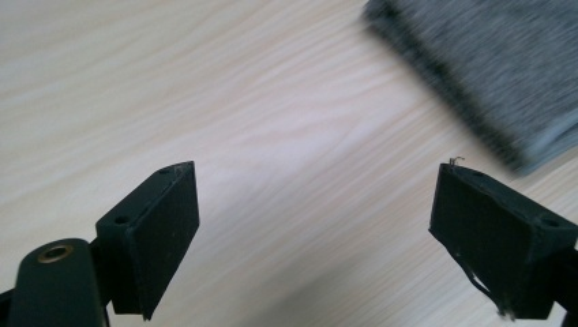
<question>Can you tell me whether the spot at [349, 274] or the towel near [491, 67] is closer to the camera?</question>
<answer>Closer: the spot at [349, 274]</answer>
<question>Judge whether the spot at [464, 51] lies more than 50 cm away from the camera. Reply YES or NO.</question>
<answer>NO</answer>
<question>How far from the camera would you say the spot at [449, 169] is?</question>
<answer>Maybe 9.1 cm.</answer>
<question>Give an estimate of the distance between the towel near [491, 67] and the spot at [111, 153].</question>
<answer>I'd say 23.9 cm.</answer>
